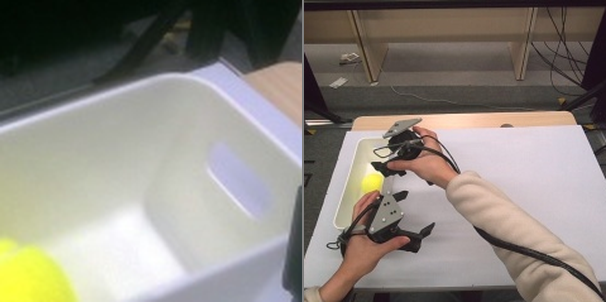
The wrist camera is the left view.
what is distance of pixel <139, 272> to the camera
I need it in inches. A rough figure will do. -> about 10 inches
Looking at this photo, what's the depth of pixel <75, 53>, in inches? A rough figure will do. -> about 59 inches
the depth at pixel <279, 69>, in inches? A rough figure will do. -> about 18 inches
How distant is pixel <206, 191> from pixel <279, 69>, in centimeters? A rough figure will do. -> about 25 centimeters
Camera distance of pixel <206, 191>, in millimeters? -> about 253 millimeters
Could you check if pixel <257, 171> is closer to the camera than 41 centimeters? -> yes
